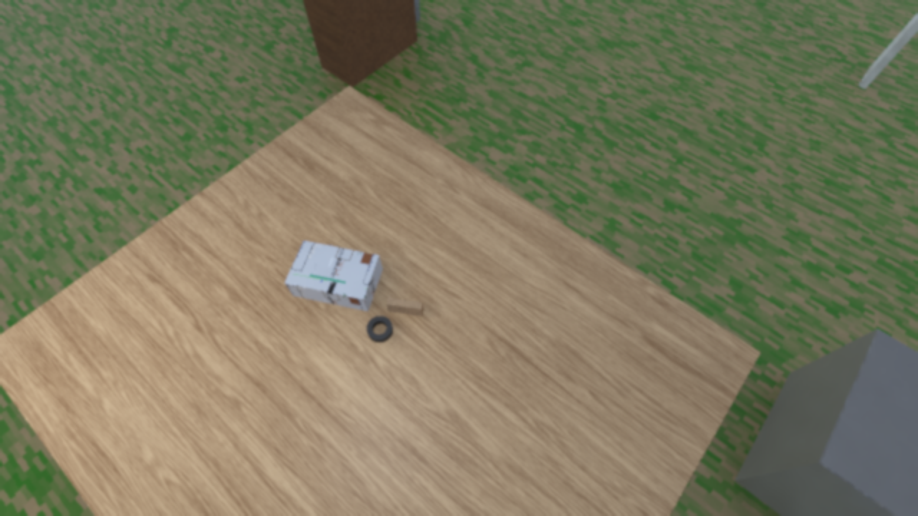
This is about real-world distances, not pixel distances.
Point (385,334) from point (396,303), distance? ~0.074 meters.
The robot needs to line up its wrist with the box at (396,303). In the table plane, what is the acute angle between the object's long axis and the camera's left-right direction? ~9 deg.
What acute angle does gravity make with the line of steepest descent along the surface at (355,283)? ~90 deg.
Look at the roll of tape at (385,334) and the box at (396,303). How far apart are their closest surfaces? ~0.021 meters.
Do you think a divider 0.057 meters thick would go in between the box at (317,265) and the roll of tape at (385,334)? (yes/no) No.
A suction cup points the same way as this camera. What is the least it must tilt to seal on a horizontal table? ~30 deg.
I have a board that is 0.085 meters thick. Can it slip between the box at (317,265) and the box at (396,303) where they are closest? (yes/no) No.
